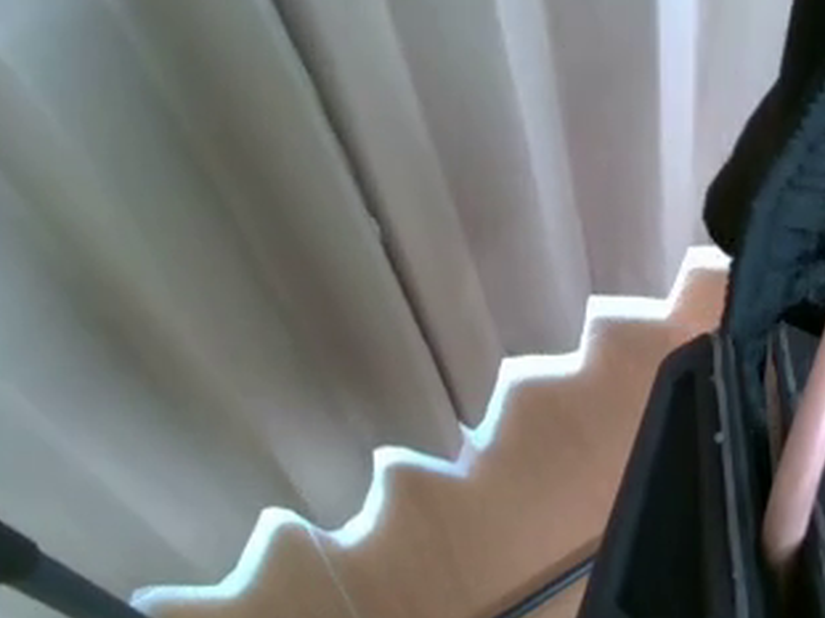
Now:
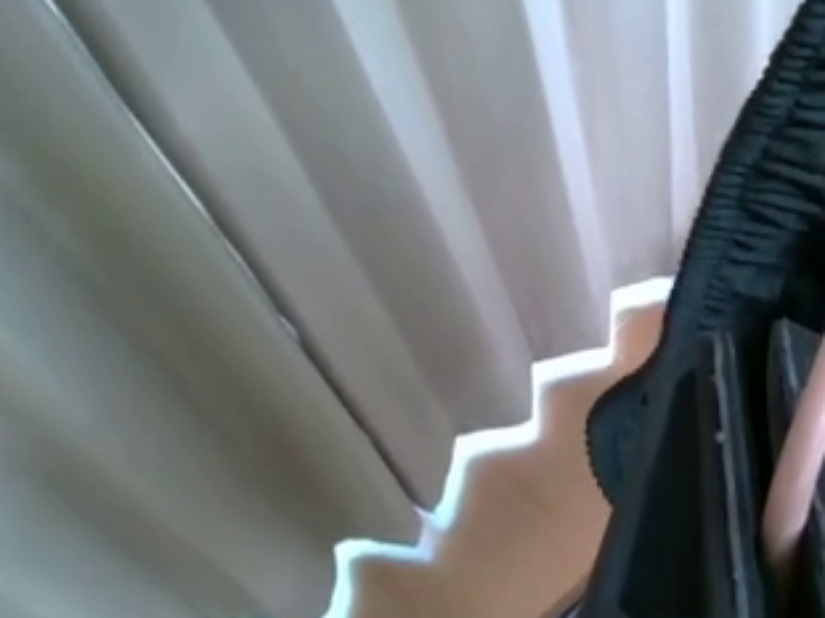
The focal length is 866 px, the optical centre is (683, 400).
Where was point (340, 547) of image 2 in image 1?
[379, 452]
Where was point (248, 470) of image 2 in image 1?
[308, 362]
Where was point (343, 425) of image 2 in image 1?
[407, 334]
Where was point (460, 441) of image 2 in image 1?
[506, 363]
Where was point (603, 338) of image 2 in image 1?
[664, 289]
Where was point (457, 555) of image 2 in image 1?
[491, 478]
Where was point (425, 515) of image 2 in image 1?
[467, 433]
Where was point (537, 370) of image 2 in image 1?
[591, 306]
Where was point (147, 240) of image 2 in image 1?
[254, 117]
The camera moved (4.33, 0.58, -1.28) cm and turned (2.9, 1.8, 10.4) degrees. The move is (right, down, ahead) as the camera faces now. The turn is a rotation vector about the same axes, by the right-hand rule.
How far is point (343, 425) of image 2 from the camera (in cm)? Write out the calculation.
Same point in image 1: (407, 334)
Lens distortion: small
Corrected for the turn = (407, 334) rotated by (-2.9, -1.8, -10.4) degrees = (374, 431)
Disparity in x = 374 - 343 = 31 px
Pixels from centre = 374 - 683 = -309 px
Depth = (focal length * move right - pixels from centre * move ahead) / disparity = (866 * 4.33 - (-309) * (-1.28)) / 31 = (3749.78 - 395.52) / 31 = 3354.26 / 31 = 108.2 cm
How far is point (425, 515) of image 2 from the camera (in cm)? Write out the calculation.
Same point in image 1: (467, 433)
Lens distortion: small
Corrected for the turn = (467, 433) rotated by (-2.9, -1.8, -10.4) degrees = (451, 519)
Disparity in x = 451 - 425 = 26 px
Pixels from centre = 451 - 683 = -232 px
Depth = (focal length * move right - pixels from centre * move ahead) / disparity = (866 * 4.33 - (-232) * (-1.28)) / 26 = (3749.78 - 296.96) / 26 = 3452.82 / 26 = 132.8 cm
